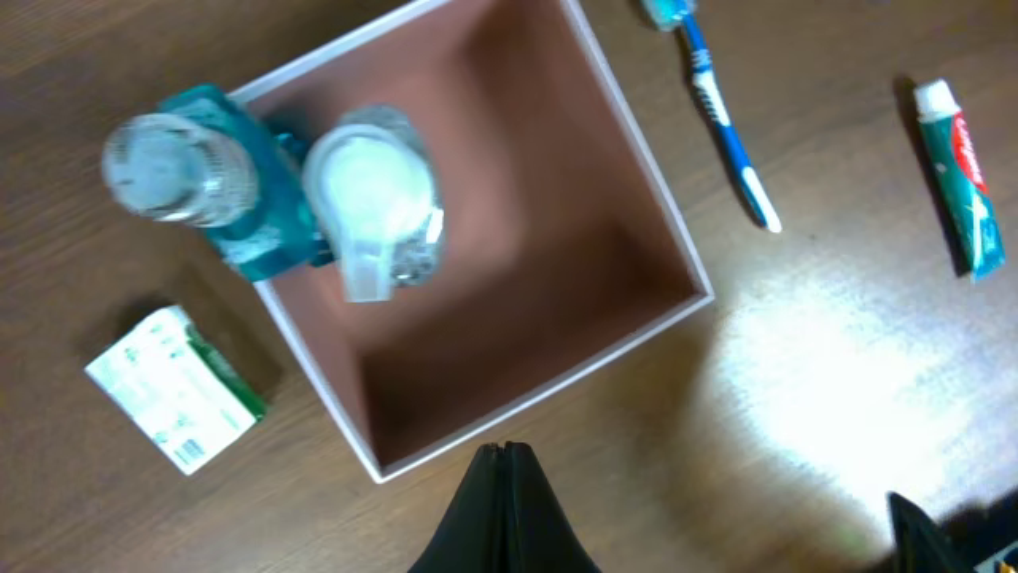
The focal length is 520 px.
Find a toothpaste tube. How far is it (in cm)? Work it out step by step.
Position in the image: (942, 120)
Endpoints: (929, 84), (991, 272)
Span in pixels = √((991 − 929)² + (272 − 84)²) = 198 px
Real span ≈ 14.5 cm
Distance = focal length × real span / span in pixels = 520 × 14.5 / 198 = 38.1 cm
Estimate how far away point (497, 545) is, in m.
0.064
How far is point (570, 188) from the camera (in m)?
0.341
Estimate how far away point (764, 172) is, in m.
0.356
